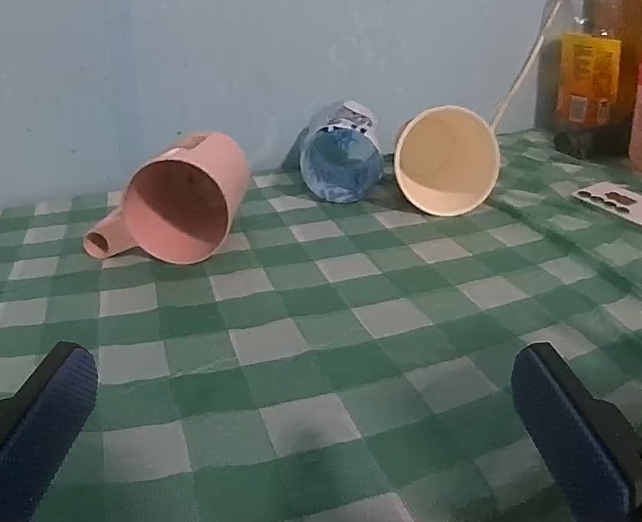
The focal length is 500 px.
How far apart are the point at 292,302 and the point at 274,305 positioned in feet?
0.035

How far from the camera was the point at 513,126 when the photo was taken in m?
0.618

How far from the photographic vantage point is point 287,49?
462 millimetres

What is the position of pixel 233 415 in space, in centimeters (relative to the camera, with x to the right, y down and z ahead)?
(-3.7, 6.8, 21.0)

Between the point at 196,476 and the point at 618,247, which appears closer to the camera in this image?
the point at 196,476

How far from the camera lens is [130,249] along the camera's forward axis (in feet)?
1.125

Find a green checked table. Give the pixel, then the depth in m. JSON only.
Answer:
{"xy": [271, 343], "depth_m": 0.257}

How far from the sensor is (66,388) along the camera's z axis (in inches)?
3.59

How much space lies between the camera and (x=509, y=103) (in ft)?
1.968

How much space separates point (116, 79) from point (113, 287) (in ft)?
0.720

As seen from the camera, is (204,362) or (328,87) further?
(328,87)

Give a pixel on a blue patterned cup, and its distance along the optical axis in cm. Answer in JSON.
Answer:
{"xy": [342, 155], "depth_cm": 41.2}

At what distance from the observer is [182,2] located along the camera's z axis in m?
0.401

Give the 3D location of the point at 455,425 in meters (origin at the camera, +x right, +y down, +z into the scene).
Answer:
(0.058, 0.072, 0.204)

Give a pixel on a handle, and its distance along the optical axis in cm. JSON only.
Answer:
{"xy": [114, 235], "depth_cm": 32.2}

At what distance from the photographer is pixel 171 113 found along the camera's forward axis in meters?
0.444

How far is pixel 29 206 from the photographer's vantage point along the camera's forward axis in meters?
0.411

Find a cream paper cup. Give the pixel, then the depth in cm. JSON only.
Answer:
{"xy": [448, 162], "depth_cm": 41.8}

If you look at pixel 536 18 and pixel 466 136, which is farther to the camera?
pixel 536 18

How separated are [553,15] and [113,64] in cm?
55.6

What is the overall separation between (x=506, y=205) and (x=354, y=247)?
0.155 metres
